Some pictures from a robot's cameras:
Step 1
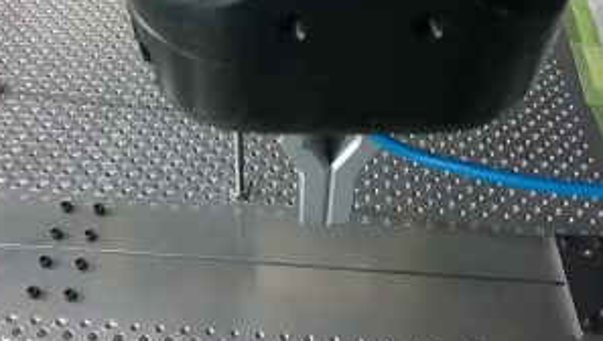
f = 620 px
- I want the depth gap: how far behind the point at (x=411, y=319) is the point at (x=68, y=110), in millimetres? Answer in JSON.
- {"value_mm": 143}
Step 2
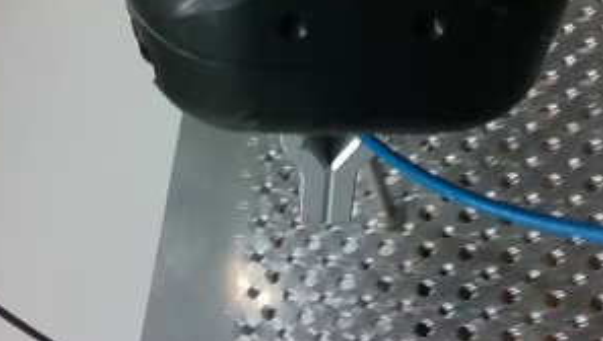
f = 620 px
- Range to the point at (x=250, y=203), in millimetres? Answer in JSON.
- {"value_mm": 355}
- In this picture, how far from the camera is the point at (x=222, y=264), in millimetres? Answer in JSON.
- {"value_mm": 346}
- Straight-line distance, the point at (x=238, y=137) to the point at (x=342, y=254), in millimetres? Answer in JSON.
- {"value_mm": 97}
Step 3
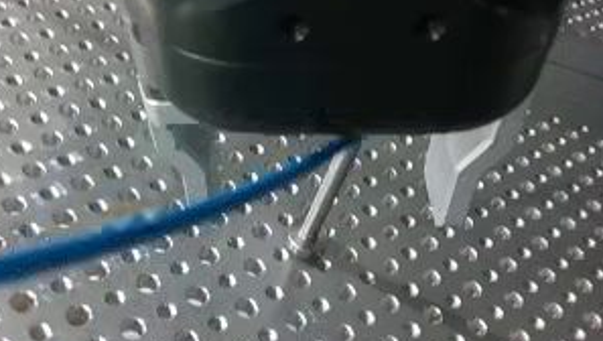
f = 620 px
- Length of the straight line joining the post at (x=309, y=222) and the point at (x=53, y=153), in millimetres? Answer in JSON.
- {"value_mm": 116}
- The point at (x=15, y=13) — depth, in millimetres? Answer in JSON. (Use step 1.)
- {"value_mm": 765}
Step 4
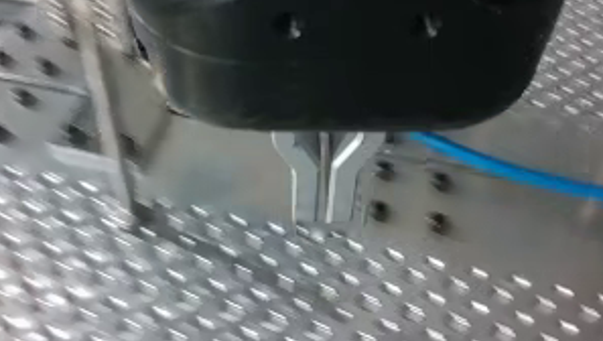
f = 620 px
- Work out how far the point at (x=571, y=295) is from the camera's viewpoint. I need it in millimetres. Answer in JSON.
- {"value_mm": 300}
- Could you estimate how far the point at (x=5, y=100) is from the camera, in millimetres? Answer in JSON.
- {"value_mm": 356}
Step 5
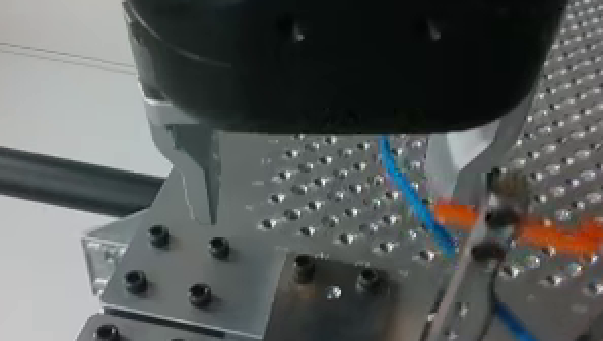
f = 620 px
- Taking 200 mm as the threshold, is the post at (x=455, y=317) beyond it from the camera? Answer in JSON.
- {"value": false}
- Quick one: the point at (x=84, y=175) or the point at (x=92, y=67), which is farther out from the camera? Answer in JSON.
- {"value": "point at (x=92, y=67)"}
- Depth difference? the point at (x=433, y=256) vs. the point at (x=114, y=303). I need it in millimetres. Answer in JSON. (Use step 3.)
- {"value_mm": 61}
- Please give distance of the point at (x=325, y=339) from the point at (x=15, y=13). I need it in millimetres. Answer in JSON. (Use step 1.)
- {"value_mm": 572}
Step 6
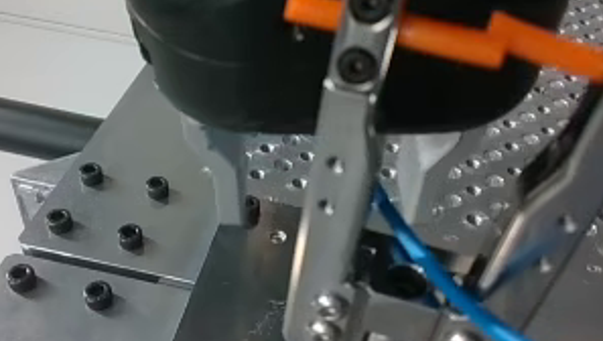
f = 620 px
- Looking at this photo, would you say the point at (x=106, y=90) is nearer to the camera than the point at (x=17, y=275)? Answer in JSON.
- {"value": false}
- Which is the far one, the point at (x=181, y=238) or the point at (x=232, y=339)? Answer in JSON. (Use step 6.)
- {"value": "point at (x=181, y=238)"}
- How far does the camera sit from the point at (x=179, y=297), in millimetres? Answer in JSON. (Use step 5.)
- {"value_mm": 273}
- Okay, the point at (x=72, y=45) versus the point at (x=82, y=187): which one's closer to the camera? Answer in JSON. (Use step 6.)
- {"value": "point at (x=82, y=187)"}
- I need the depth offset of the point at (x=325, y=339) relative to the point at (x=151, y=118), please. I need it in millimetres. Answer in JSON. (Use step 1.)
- {"value_mm": -159}
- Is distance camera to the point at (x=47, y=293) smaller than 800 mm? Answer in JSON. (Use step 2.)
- {"value": true}
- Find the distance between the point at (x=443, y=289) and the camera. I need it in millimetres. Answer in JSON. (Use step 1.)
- {"value_mm": 533}
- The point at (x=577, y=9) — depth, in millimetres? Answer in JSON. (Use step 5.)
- {"value_mm": 551}
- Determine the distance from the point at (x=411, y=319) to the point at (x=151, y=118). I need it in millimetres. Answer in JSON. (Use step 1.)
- {"value_mm": 339}
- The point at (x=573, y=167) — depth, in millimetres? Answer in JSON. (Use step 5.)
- {"value_mm": 376}
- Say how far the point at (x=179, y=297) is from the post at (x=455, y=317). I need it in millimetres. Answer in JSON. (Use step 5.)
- {"value_mm": 193}
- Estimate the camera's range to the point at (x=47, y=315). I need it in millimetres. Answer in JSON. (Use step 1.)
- {"value_mm": 493}
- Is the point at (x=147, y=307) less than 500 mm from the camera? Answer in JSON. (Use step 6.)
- {"value": true}
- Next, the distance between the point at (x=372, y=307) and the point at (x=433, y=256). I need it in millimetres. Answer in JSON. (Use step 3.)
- {"value_mm": 46}
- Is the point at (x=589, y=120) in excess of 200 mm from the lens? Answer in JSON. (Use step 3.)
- {"value": true}
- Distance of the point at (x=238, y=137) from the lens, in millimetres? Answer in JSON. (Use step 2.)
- {"value_mm": 371}
